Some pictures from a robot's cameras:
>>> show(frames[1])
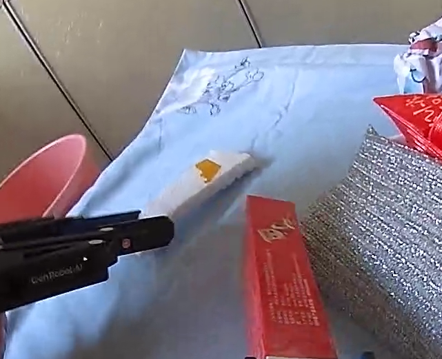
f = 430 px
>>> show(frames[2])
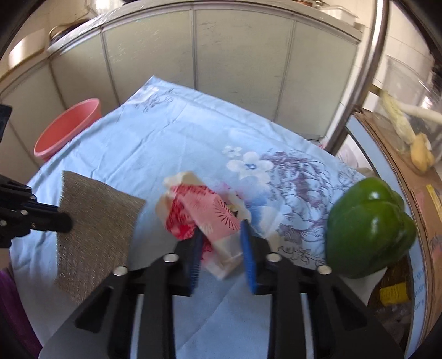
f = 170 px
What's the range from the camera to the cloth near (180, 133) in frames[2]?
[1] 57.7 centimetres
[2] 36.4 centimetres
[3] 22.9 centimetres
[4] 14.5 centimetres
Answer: 3
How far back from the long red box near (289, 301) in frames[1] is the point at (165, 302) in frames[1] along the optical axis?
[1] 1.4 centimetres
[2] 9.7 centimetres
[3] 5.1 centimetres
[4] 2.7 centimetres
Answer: 2
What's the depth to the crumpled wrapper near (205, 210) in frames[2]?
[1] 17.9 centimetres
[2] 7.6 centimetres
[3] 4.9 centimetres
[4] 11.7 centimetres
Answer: 4
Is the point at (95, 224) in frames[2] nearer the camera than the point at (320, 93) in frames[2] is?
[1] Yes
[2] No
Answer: 1
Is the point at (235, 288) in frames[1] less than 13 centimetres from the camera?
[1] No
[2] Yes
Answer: 1
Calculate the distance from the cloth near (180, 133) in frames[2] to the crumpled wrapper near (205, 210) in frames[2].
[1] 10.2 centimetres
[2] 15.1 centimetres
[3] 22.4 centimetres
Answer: 2
